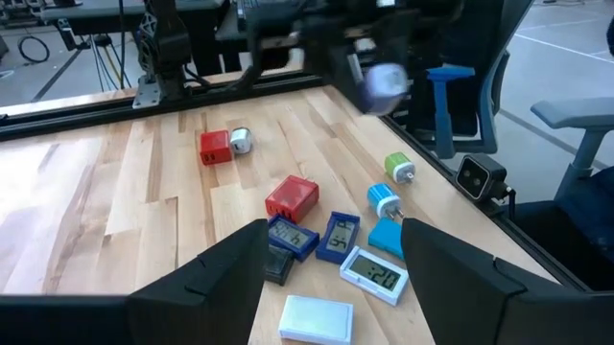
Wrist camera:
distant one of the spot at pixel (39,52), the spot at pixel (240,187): the spot at pixel (39,52)
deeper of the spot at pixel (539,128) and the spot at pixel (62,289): the spot at pixel (539,128)
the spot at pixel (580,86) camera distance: 245 centimeters
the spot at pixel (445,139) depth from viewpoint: 118 centimeters
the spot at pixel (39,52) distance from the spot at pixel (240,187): 511 centimeters
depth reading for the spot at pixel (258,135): 55 centimeters
